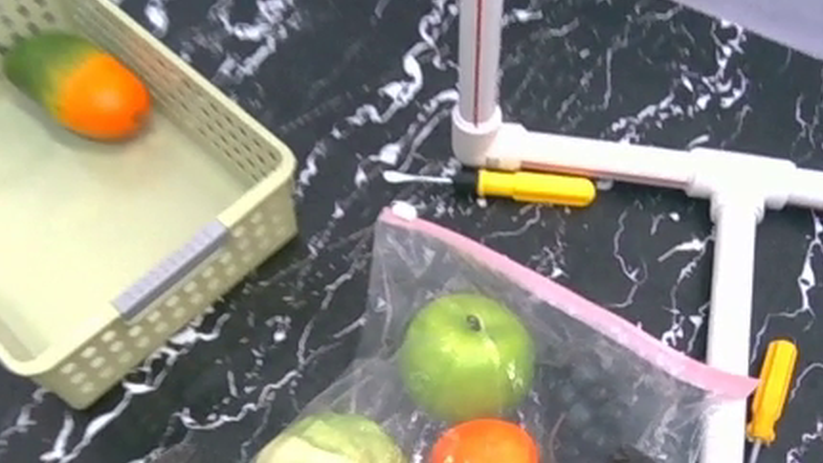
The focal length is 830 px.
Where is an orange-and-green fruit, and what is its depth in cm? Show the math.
Location: (67, 75)
Edges: (27, 39), (136, 133)
Size in the image = √((136 − 27)² + (133 − 39)²) = 144 px
True size ≈ 10.5 cm
Distance from the camera = focal length × true size ÷ size in the image = 830 × 10.5 ÷ 144 = 60.5 cm
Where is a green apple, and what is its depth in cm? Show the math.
Location: (467, 343)
Edges: (398, 367), (532, 345)
Size in the image = √((532 − 398)² + (367 − 345)²) = 136 px
True size ≈ 7.7 cm
Distance from the camera = focal length × true size ÷ size in the image = 830 × 7.7 ÷ 136 = 47.0 cm
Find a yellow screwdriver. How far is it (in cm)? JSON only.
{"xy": [783, 352], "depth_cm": 51.9}
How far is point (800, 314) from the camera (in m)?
0.551
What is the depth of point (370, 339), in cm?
55.0
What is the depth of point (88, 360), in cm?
49.3
